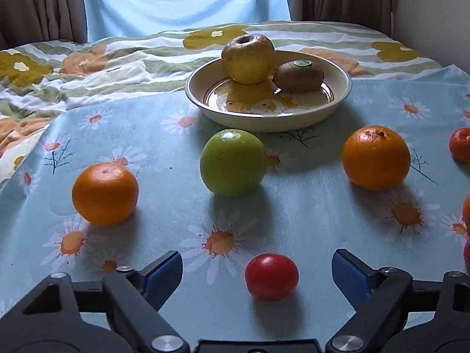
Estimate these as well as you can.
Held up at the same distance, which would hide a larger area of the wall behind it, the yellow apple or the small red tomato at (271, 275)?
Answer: the yellow apple
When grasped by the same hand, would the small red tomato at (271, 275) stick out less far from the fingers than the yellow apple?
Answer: yes
